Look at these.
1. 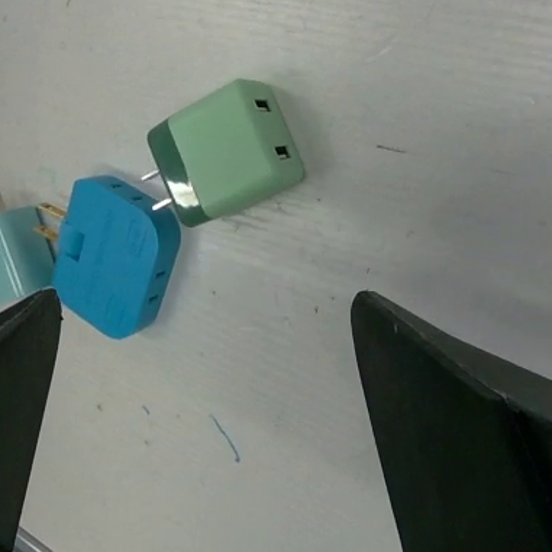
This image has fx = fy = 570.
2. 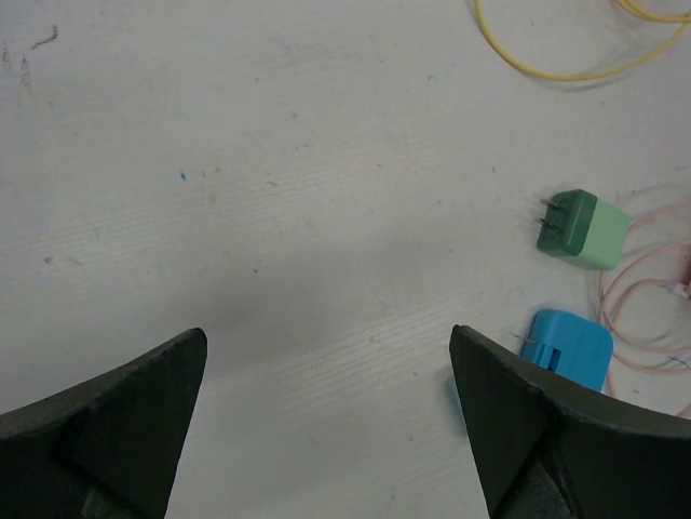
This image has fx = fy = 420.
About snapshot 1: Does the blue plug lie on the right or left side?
Left
